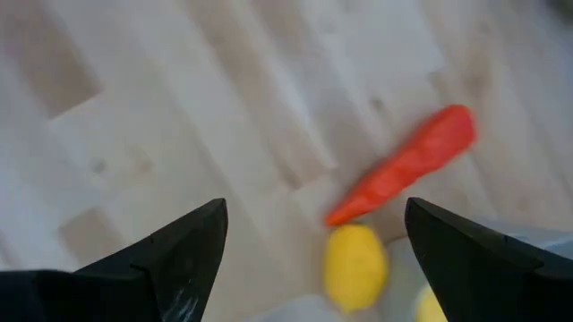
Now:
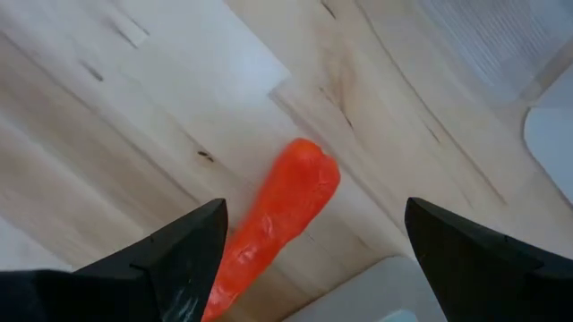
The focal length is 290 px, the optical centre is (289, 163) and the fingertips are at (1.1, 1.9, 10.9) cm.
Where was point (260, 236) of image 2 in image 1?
[410, 163]
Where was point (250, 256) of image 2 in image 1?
[400, 175]
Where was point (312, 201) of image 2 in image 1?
[453, 145]
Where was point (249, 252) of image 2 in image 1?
[400, 172]
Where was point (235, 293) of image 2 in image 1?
[380, 200]
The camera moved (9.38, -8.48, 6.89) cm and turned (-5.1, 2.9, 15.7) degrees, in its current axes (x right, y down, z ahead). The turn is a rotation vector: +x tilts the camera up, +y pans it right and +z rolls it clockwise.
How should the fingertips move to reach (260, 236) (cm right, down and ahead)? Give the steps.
Same point in image 1: (410, 163)
Lens distortion: small
Corrected for the turn = (410, 163) rotated by (5.1, -2.9, -15.7) degrees = (386, 107)
Shift in y = 107 - 236 = -129 px
Pixels from centre = 107 - 163 = -56 px
Depth = (focal length * move down - pixels from centre * move ahead) / shift = (290 * (-8.48) - (-56) * 6.89) / (-129) = (-2459.2 - (-385.84)) / (-129) = -2073.36 / (-129) = 16.1 cm
Right of the camera = (x - centre x) * depth / focal length = (260 - 289) * 16.1 / 290 = -1.6 cm
Down from the camera = (y - centre y) * depth / focal length = (236 - 163) * 16.1 / 290 = 4.1 cm
Offset = (right, down, depth) - fingertips = (-1.6, 4.1, 16.1) - (1.1, 1.9, 10.9) = (-2.7, 2.2, 5.2) cm
Between the fingers? no
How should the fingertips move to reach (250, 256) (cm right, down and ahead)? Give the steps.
Same point in image 1: (400, 175)
Lens distortion: small
Corrected for the turn = (400, 175) rotated by (5.1, -2.9, -15.7) degrees = (380, 121)
Shift in y = 121 - 256 = -135 px
Pixels from centre = 121 - 163 = -42 px
Depth = (focal length * move down - pixels from centre * move ahead) / shift = (290 * (-8.48) - (-42) * 6.89) / (-135) = (-2459.2 - (-289.38)) / (-135) = -2169.82 / (-135) = 16.1 cm
Right of the camera = (x - centre x) * depth / focal length = (250 - 289) * 16.1 / 290 = -2.2 cm
Down from the camera = (y - centre y) * depth / focal length = (256 - 163) * 16.1 / 290 = 5.2 cm
Offset = (right, down, depth) - fingertips = (-2.2, 5.2, 16.1) - (1.1, 1.9, 10.9) = (-3.3, 3.3, 5.2) cm
Between the fingers? no
